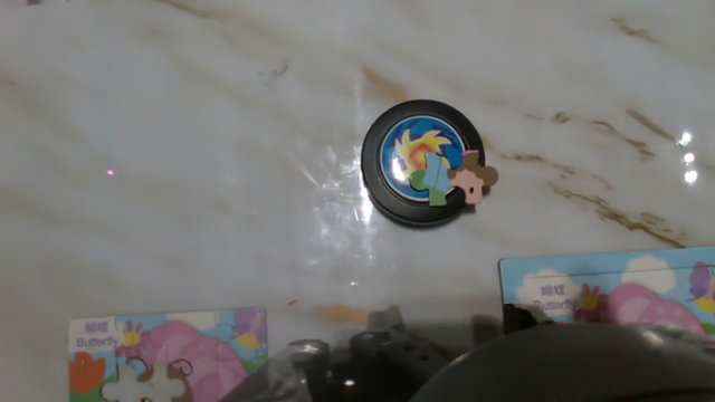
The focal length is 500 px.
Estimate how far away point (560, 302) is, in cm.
31.0
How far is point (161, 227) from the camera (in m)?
0.320
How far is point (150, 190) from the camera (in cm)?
32.3
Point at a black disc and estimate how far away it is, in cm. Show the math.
Position in the image: (422, 126)
Opposite edges: (393, 219), (445, 105)
Size in the image = √((445 - 393)² + (219 - 105)²) = 125 px
Actual size ≈ 7.4 cm
Distance = focal length · actual size / size in the image = 500 · 7.4 / 125 = 29.6 cm
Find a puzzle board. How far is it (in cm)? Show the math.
Position in the image: (180, 356)
Opposite edges: (69, 355), (266, 355)
Size in the image = 266 - 69 = 197 px
Actual size ≈ 12.0 cm
Distance = focal length · actual size / size in the image = 500 · 12.0 / 197 = 30.5 cm
